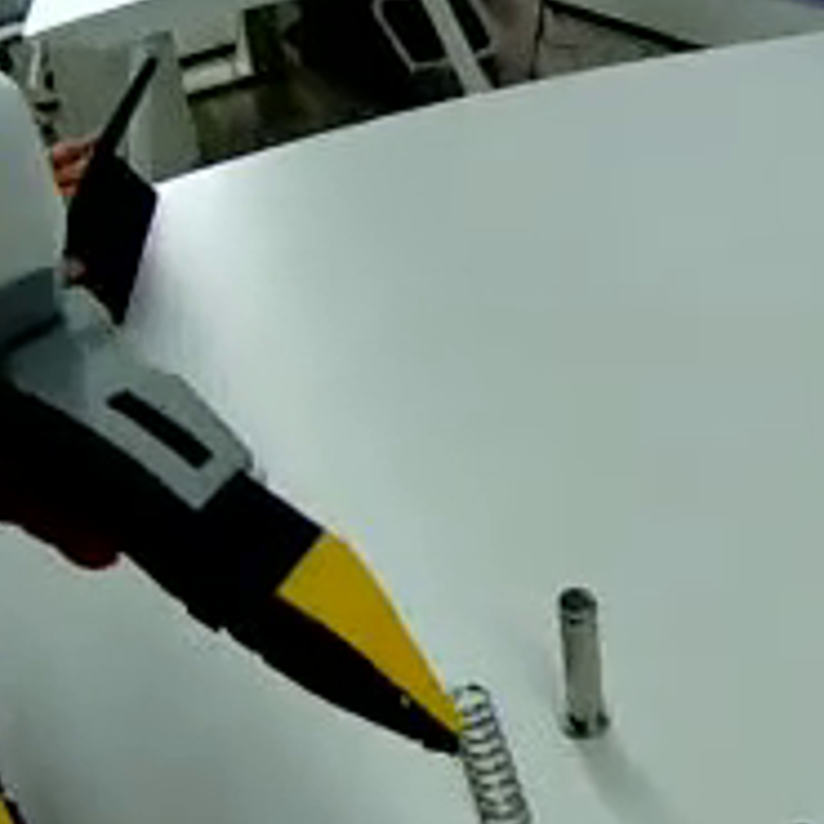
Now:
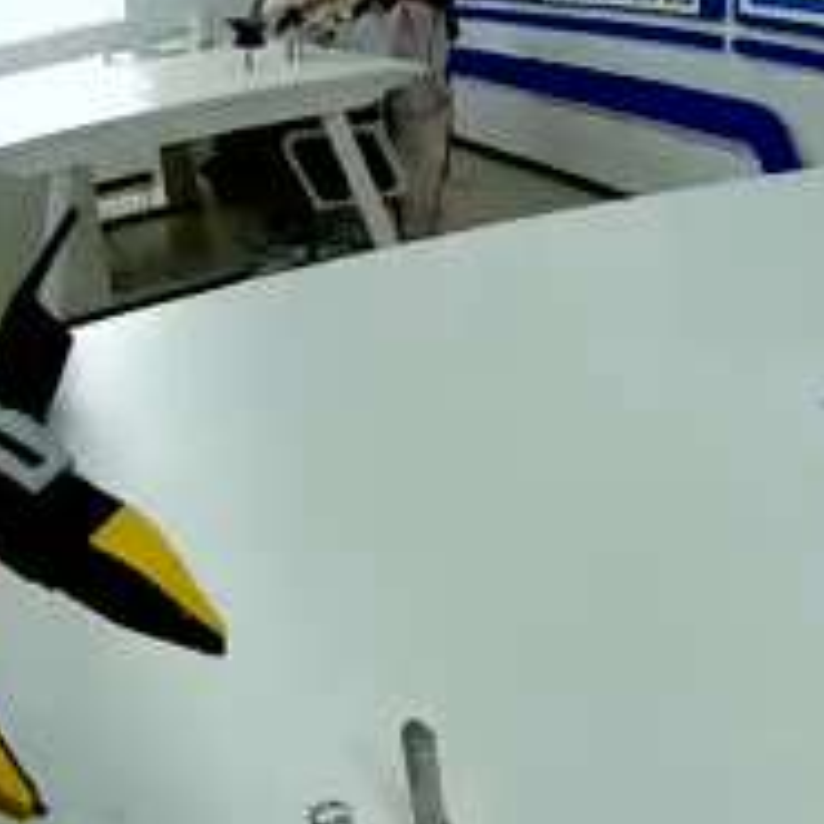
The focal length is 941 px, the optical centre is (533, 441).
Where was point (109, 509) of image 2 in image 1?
moved
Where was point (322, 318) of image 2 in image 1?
[419, 167]
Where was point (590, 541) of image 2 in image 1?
[738, 395]
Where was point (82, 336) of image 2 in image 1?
[167, 192]
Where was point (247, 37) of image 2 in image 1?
out of view
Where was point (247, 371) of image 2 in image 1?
[349, 221]
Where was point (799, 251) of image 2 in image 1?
out of view
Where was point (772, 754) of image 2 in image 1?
out of view
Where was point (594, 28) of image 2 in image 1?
out of view
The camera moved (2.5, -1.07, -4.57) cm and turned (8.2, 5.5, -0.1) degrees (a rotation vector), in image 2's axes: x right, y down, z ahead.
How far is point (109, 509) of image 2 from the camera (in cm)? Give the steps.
Match in image 1: it moved, so can't triangulate
Depth by eye ≈ 24.4 cm
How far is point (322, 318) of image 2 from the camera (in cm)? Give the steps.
Match in image 1: (419, 167)
Lens distortion: too large to triangulate
Depth by eye ≈ 77.1 cm
